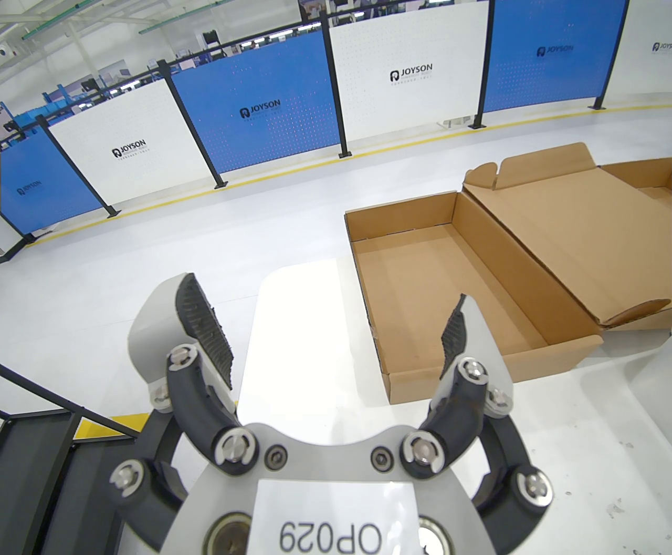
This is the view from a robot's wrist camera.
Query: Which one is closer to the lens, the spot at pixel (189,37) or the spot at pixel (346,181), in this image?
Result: the spot at pixel (346,181)
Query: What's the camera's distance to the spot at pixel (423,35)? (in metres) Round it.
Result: 2.0 m
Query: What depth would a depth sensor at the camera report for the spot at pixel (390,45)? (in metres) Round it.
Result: 2.1 m
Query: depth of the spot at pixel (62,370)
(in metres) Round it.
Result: 1.3 m
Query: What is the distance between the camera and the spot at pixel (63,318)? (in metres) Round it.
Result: 1.7 m
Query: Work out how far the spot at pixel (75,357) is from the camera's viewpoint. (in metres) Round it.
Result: 1.4 m
